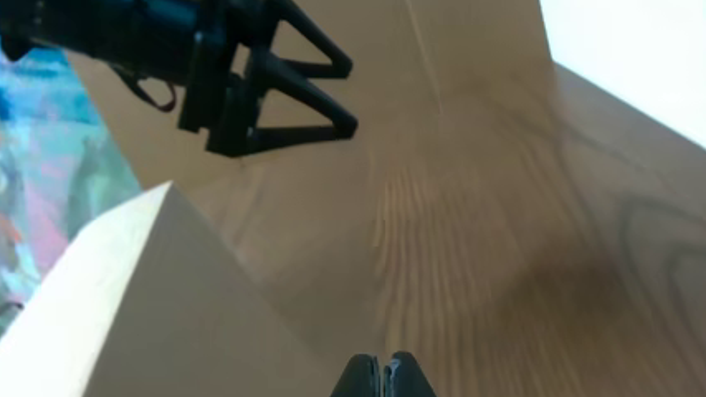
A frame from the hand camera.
From where this photo was taken, how far away is the point at (x=37, y=252)?
42.6 inches
At what distance from the camera does the point at (x=405, y=157) appear?
30.8 inches
For the log: distance between the point at (x=405, y=157) and the point at (x=43, y=15)?
21.5 inches
Kindly provide the distance between the point at (x=37, y=252) and the point at (x=156, y=57).
37.2 inches
Relative to the camera, is the point at (x=156, y=57) nearer than the point at (x=151, y=167)?
Yes
